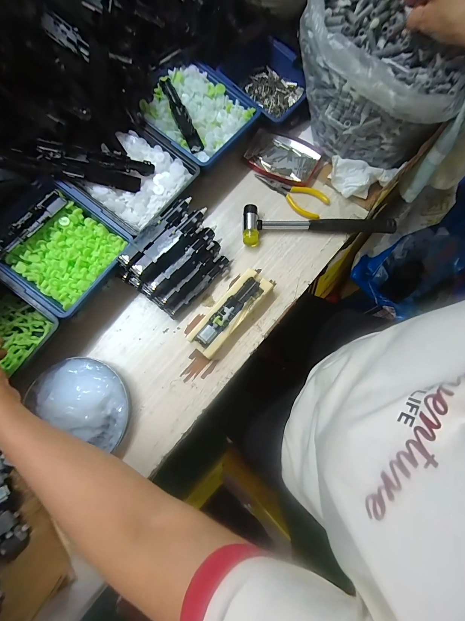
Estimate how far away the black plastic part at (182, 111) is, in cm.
42.8
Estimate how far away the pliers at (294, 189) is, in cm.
45.1
